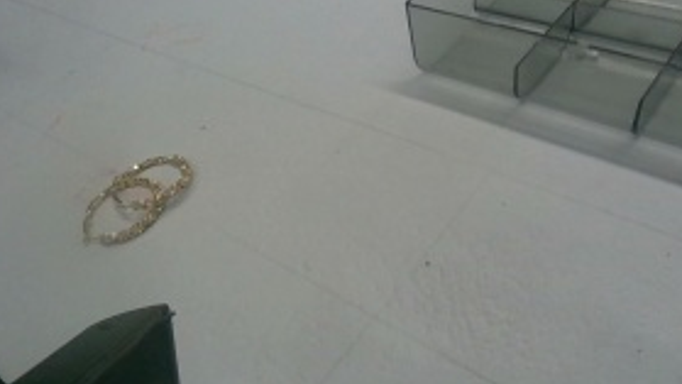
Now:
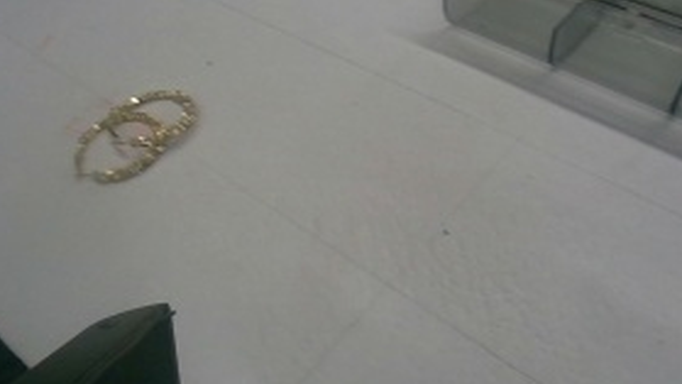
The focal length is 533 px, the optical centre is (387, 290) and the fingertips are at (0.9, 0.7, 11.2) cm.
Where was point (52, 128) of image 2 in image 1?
[61, 198]
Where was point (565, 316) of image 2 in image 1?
[545, 333]
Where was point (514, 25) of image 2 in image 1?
[480, 67]
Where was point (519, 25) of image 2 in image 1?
[484, 66]
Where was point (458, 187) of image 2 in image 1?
[437, 220]
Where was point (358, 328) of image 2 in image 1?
[348, 361]
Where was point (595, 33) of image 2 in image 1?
[557, 66]
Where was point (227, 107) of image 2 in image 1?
[220, 166]
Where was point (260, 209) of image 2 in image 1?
[253, 256]
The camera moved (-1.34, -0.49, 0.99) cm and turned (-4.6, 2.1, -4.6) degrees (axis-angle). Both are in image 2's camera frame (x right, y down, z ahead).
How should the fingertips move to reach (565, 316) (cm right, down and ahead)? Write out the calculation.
Match in image 1: (545, 333)
Lens distortion: small
Corrected for the turn = (545, 333) rotated by (4.6, -2.1, 4.6) degrees = (521, 302)
Shift in x = 521 - 565 = -44 px
Pixels from centre = 521 - 387 = 134 px
Depth = (focal length * move right - pixels from centre * move ahead) / shift = (533 * (-1.34) - 134 * 0.99) / (-44) = (-714.22 - 132.66) / (-44) = -846.88 / (-44) = 19.2 cm
Right of the camera = (x - centre x) * depth / focal length = (565 - 387) * 19.2 / 533 = 6.4 cm
Down from the camera = (y - centre y) * depth / focal length = (316 - 290) * 19.2 / 533 = 0.9 cm
From the fingertips = (right, down, depth) - fingertips = (6.4, 0.9, 19.2) - (0.9, 0.7, 11.2) = (5.5, 0.2, 8.0) cm
Between the fingers? no
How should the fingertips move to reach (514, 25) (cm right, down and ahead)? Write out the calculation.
Match in image 1: (480, 67)
Lens distortion: small
Corrected for the turn = (480, 67) rotated by (4.6, -2.1, 4.6) degrees = (483, 24)
Shift in x = 483 - 514 = -31 px
Pixels from centre = 483 - 387 = 96 px
Depth = (focal length * move right - pixels from centre * move ahead) / shift = (533 * (-1.34) - 96 * 0.99) / (-31) = (-714.22 - 95.04) / (-31) = -809.26 / (-31) = 26.1 cm
Right of the camera = (x - centre x) * depth / focal length = (514 - 387) * 26.1 / 533 = 6.2 cm
Down from the camera = (y - centre y) * depth / focal length = (25 - 290) * 26.1 / 533 = -13.0 cm
From the fingertips = (right, down, depth) - fingertips = (6.2, -13.0, 26.1) - (0.9, 0.7, 11.2) = (5.3, -13.7, 14.9) cm
Between the fingers? no
